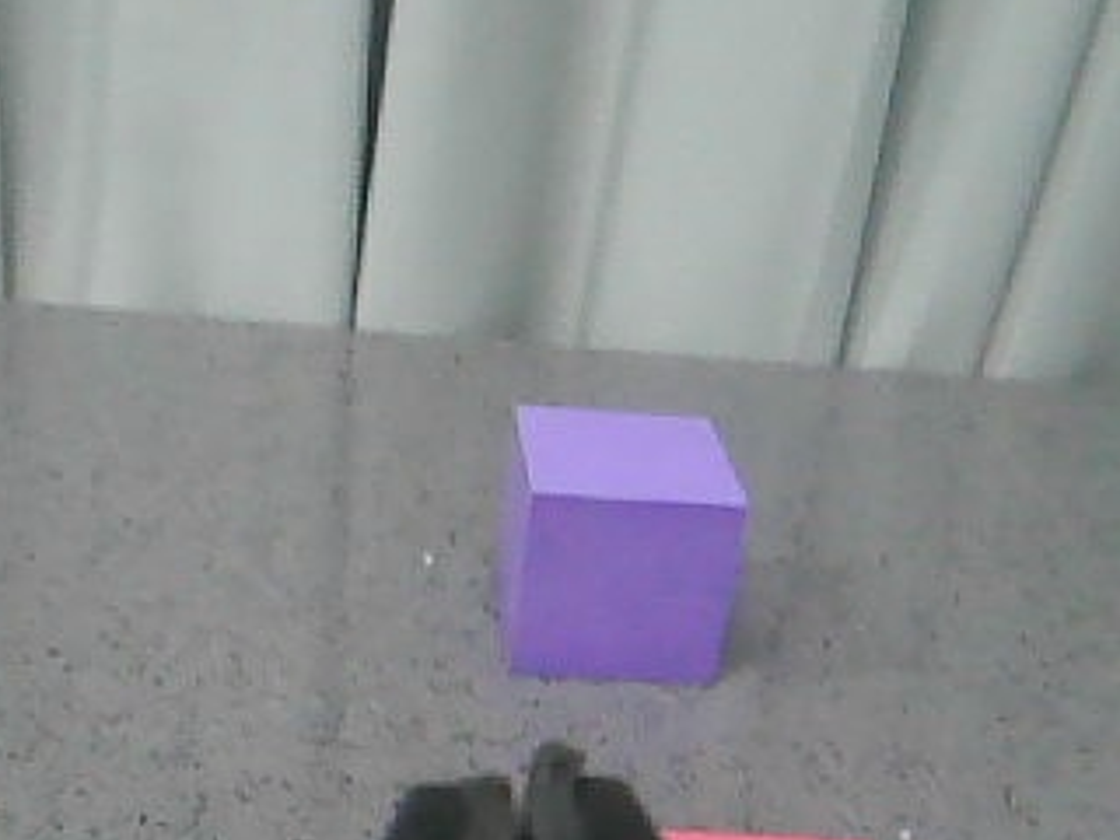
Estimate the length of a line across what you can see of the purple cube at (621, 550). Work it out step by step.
True size ≈ 8.0 cm
Opposite edges: (612, 678), (632, 416)
Apparent size = √((632 - 612)² + (678 - 416)²) = 263 px
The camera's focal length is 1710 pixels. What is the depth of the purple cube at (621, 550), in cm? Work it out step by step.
Depth = focal length × true size / apparent size = 1710 × 8.0 / 263 = 52.0 cm
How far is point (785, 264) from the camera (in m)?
0.718
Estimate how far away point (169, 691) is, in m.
0.475
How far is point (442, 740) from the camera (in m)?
0.468
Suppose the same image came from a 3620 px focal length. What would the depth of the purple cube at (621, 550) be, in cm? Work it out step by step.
Depth = focal length × true size / apparent size = 3620 × 8.0 / 263 = 110.1 cm
